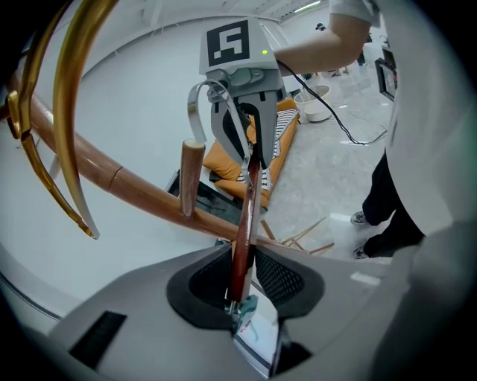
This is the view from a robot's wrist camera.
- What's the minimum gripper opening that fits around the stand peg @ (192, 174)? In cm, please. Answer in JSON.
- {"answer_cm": 1.6}
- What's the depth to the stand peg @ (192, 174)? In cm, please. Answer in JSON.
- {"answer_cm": 8.4}
